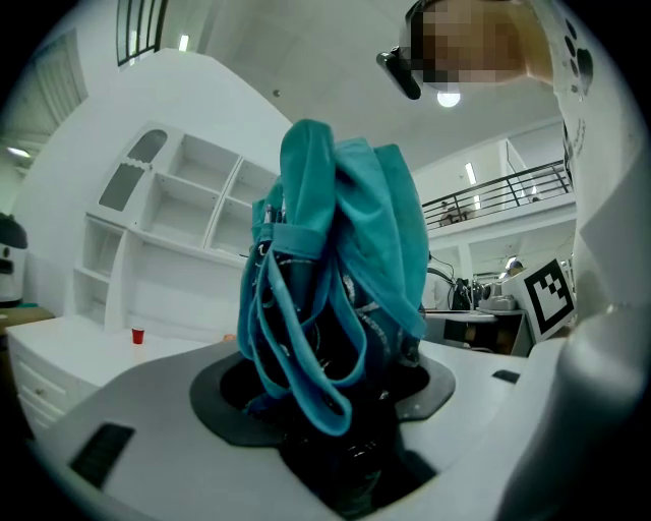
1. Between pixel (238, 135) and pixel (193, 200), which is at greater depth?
pixel (238, 135)
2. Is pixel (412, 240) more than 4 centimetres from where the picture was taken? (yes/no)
yes
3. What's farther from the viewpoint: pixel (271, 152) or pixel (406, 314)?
pixel (271, 152)
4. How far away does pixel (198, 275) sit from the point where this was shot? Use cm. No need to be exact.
83 centimetres
